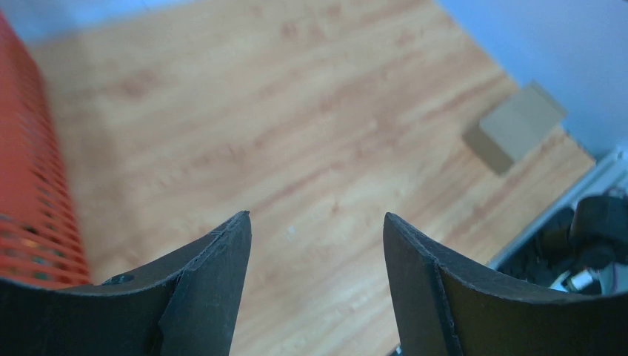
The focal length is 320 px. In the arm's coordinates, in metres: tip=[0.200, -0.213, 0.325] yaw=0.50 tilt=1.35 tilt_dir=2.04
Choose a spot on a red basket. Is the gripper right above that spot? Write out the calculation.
Red basket: at (42, 259)
Where the gripper would land: (283, 296)
Offset right in the image ~ -0.228 m
Offset up in the image ~ 0.011 m
Image right, in the arm's axes = (cos(yaw), sin(yaw)) = (cos(0.50), sin(0.50)) = (0.878, 0.479)
Image up, in the arm's axes = (-sin(yaw), cos(yaw)) = (-0.479, 0.878)
Move = offset right * image right + offset up * image up = -0.228 * (0.878, 0.479) + 0.011 * (-0.479, 0.878) = (-0.205, -0.100) m
New position = tip + move = (0.200, -0.213) + (-0.205, -0.100) = (-0.005, -0.313) m
Distance to move = sqrt((-0.205)**2 + (-0.100)**2) = 0.228 m
Lined up (within 0.02 m)? 0.228 >= 0.02, so no
